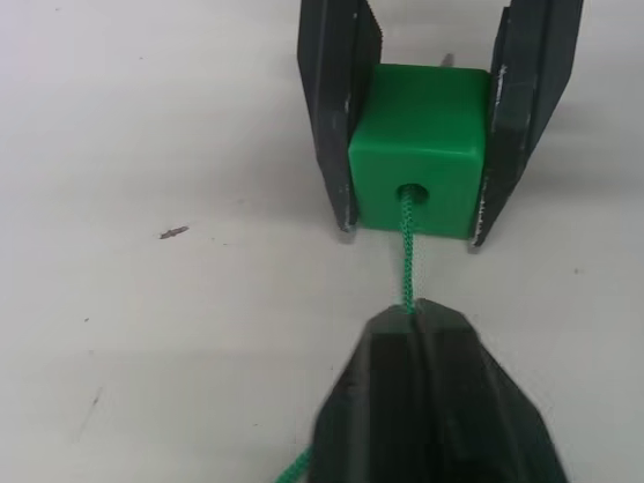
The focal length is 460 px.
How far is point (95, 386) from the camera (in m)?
0.109
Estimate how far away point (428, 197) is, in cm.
11.2
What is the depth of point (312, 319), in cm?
11.0
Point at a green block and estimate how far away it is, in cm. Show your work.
Location: (420, 133)
Edge pixels: (351, 140), (483, 155)
Size in pixels = sqrt((483 - 351)^2 + (155 - 140)^2) = 133 px
Actual size ≈ 2.9 cm
Distance from the camera = focal length * actual size / size in pixels = 460 * 2.9 / 133 = 10.0 cm
